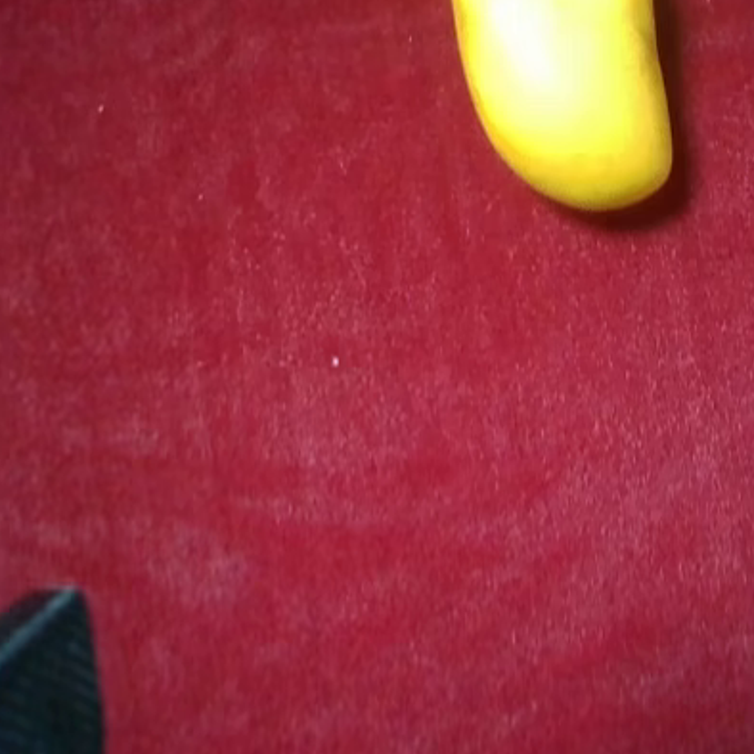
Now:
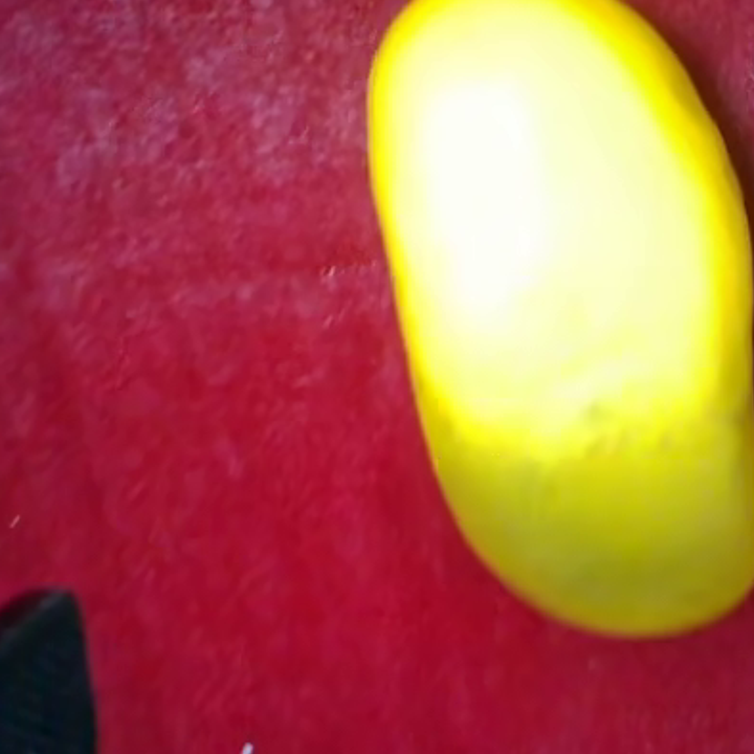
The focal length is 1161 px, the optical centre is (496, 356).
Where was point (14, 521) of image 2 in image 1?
[199, 198]
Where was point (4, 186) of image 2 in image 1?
[221, 2]
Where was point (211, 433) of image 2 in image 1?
[330, 143]
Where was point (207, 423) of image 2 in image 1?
[328, 138]
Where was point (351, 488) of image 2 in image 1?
[415, 178]
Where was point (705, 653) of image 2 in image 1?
[641, 280]
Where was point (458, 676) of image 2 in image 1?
[478, 299]
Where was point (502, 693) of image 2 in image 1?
[507, 310]
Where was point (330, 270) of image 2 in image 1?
[409, 41]
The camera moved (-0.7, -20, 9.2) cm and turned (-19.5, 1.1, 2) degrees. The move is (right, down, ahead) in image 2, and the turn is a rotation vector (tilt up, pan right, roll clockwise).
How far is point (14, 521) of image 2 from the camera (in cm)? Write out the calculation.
In image 1: (199, 198)
Lens distortion: small
Without the rotation = (199, 198) rotated by (19.5, -1.1, -2) degrees = (126, -231)
Shift in y = -231 - 521 = -752 px
Pixels from centre = -231 - 356 = -587 px
Depth = (focal length * move down - pixels from centre * move ahead) / shift = (1161 * (-20) - (-587) * 9.2) / (-752) = (-23220 - (-5400.4)) / (-752) = -17819.6 / (-752) = 23.7 cm
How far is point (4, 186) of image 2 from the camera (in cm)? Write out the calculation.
In image 1: (221, 2)
Lens distortion: small
Without the rotation = (221, 2) rotated by (19.5, -1.1, -2) degrees = (121, -492)
Shift in y = -492 - 186 = -678 px
Pixels from centre = -492 - 356 = -848 px
Depth = (focal length * move down - pixels from centre * move ahead) / shift = (1161 * (-20) - (-848) * 9.2) / (-678) = (-23220 - (-7801.6)) / (-678) = -15418.4 / (-678) = 22.7 cm
